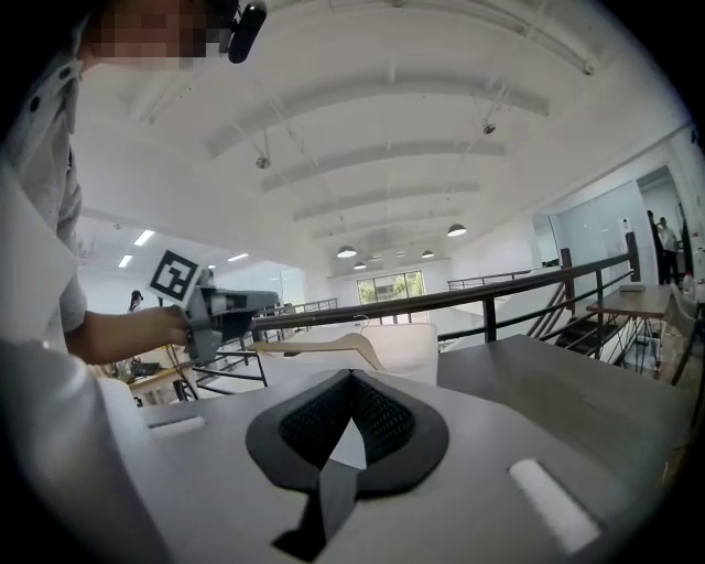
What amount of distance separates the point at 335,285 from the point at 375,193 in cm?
443.3

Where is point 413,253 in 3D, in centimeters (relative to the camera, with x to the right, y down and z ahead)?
(251.9, -143.0, 689.7)

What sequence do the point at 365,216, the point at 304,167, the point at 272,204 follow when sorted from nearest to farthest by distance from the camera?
the point at 304,167, the point at 272,204, the point at 365,216

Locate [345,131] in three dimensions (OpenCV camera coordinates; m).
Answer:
(-0.170, -2.730, 2.306)

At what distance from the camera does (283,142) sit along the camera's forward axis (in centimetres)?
220.8

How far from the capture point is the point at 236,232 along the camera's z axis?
2658 millimetres

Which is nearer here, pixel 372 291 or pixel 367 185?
pixel 367 185

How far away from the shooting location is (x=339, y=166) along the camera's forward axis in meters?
2.998

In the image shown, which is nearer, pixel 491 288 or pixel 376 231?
pixel 491 288

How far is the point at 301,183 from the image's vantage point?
11.115 feet

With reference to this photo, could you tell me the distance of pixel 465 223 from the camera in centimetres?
517.5

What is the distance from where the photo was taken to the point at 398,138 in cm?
252.5

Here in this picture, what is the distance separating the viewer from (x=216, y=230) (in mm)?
2205

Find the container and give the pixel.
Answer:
(410, 350)

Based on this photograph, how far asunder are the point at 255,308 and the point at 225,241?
3.117m

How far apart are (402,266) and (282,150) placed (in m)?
5.982

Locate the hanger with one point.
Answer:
[331,346]

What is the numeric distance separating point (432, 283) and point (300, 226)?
5.839 meters

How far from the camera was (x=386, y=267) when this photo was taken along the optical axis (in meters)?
7.153
